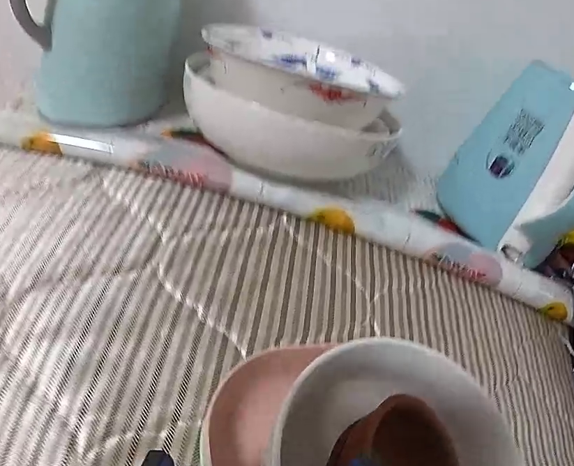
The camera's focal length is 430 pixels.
| depth at the spot at pixel 470,244 | 14.1 inches. |
| depth at the spot at pixel 339,225 | 13.3 inches. |
| depth at the spot at pixel 141,265 | 10.4 inches. |
| depth at the spot at pixel 376,79 | 15.7 inches. |
| depth at the spot at pixel 344,271 | 12.6 inches. |
